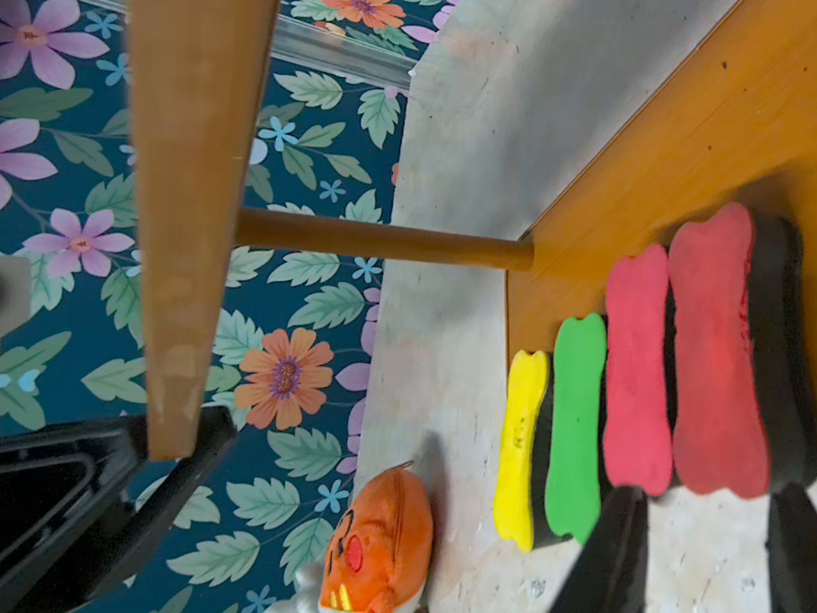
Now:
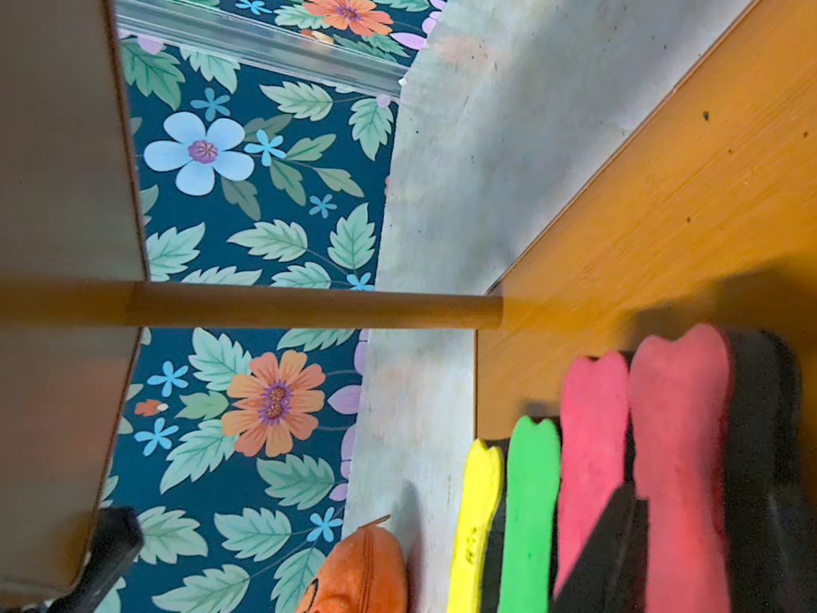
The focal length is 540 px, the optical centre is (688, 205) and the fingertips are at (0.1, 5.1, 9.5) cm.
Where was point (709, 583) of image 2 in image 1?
[737, 375]
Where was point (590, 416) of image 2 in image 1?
[633, 298]
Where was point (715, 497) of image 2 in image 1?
[741, 317]
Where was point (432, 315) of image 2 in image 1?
[474, 254]
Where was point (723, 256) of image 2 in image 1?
[739, 170]
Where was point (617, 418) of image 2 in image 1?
[658, 291]
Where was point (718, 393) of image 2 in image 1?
[743, 244]
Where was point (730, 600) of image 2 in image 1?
[754, 382]
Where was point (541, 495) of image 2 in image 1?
[588, 371]
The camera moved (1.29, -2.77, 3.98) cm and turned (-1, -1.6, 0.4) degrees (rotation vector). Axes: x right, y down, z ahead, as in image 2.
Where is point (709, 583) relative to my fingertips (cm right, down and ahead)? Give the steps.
In image 1: (737, 375)
Lens distortion: small
Corrected for the turn = (737, 375) rotated by (1, 1.6, -0.4) degrees = (753, 365)
Disparity in y = 365 - 583 = -218 px
Pixels from centre = 365 - 205 = 160 px
Depth = (focal length × move down - pixels from centre × move ahead) / disparity = (540 × (-2.77) - 160 × 3.98) / (-218) = (-1495.8 - 636.8) / (-218) = -2132.6 / (-218) = 9.8 cm
Right of the camera ≈ 0.4 cm
Down from the camera ≈ 6.4 cm
Offset = (right, down, depth) - fingertips = (0.4, 6.4, 9.8) - (0.1, 5.1, 9.5) = (0.3, 1.3, 0.3) cm
Between the fingers? maybe
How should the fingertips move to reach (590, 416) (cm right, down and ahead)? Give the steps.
In image 1: (633, 298)
Lens distortion: small
Corrected for the turn = (633, 298) rotated by (1, 1.6, -0.4) degrees = (649, 288)
Disparity in y = 288 - 416 = -128 px
Pixels from centre = 288 - 205 = 83 px
Depth = (focal length × move down - pixels from centre × move ahead) / disparity = (540 × (-2.77) - 83 × 3.98) / (-128) = (-1495.8 - 330.34) / (-128) = -1826.14 / (-128) = 14.3 cm
Right of the camera ≈ -2.6 cm
Down from the camera ≈ 5.2 cm
Offset = (right, down, depth) - fingertips = (-2.6, 5.2, 14.3) - (0.1, 5.1, 9.5) = (-2.7, 0.1, 4.8) cm
Between the fingers? no
